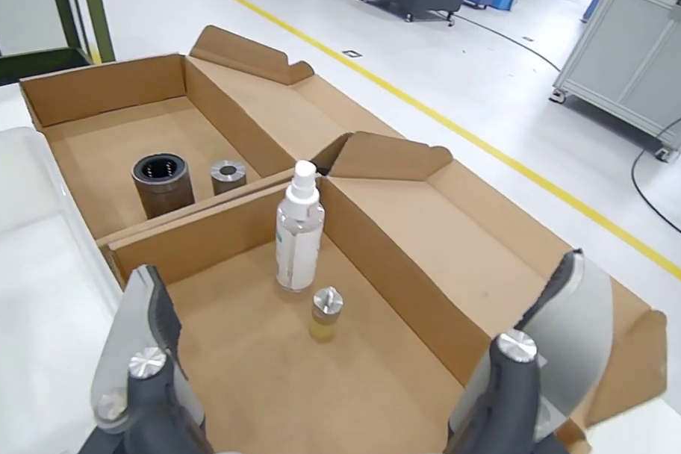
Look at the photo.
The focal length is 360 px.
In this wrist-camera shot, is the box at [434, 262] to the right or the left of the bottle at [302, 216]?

right

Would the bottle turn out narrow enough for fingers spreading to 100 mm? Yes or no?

Yes

